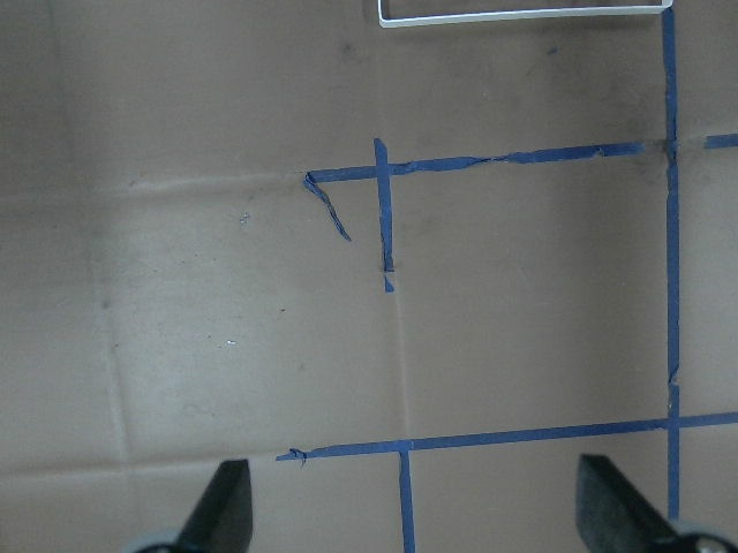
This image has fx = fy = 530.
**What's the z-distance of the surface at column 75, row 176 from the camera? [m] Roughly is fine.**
Roughly 0.44 m.

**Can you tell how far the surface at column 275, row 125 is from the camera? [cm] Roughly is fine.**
The surface at column 275, row 125 sits about 43 cm away.

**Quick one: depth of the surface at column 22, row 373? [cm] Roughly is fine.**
The surface at column 22, row 373 sits about 46 cm away.

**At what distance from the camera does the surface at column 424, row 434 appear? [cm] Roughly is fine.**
Maybe 47 cm.

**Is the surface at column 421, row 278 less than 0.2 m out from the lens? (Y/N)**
N.

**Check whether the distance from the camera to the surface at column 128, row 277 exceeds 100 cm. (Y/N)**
N.

